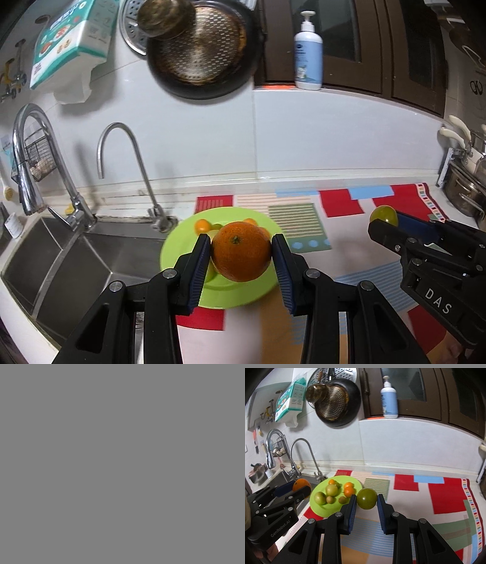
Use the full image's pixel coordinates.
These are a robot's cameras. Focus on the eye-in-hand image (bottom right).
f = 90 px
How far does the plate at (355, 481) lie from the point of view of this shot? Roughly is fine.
approximately 38 cm
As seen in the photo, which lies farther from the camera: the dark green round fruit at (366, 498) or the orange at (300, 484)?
the orange
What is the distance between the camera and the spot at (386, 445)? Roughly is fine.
approximately 36 cm
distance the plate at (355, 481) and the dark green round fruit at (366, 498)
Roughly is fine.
approximately 27 cm
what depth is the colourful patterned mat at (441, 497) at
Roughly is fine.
approximately 26 cm
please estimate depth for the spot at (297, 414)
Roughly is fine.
approximately 31 cm
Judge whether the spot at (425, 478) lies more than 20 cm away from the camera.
yes
